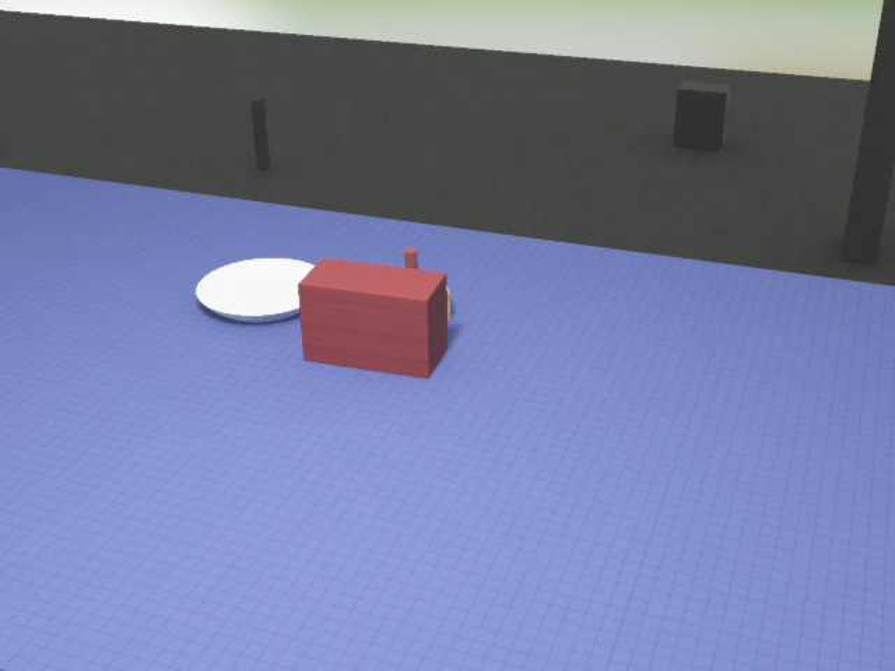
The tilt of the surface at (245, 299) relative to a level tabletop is 0 degrees.
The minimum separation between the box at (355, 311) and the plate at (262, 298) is 39 millimetres.
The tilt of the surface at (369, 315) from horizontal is 90 degrees.
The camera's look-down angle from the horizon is 28 degrees.
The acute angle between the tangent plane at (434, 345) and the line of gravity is 0 degrees.
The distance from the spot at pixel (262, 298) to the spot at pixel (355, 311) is 212 millimetres.
